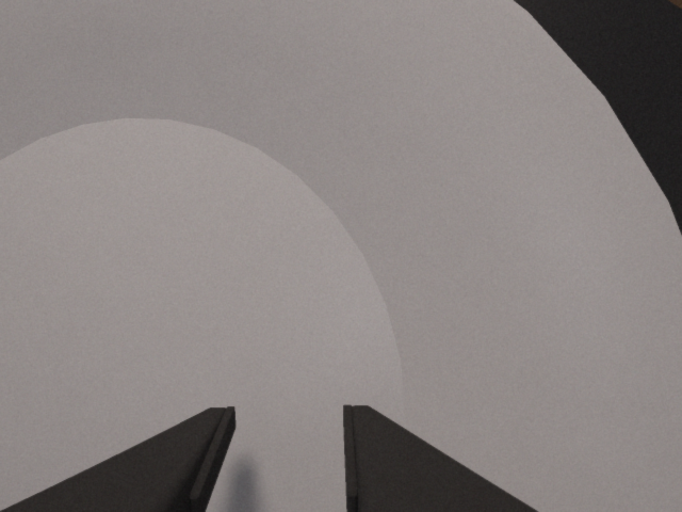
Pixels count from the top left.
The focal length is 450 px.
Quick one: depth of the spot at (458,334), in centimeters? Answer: 9.8 cm.
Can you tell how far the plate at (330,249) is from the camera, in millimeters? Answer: 109 mm.
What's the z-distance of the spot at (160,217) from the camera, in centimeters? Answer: 11.7 cm.
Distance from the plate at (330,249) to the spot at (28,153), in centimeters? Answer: 9.1 cm.
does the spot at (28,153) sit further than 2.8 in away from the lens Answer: Yep.
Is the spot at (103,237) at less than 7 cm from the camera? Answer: Nope.
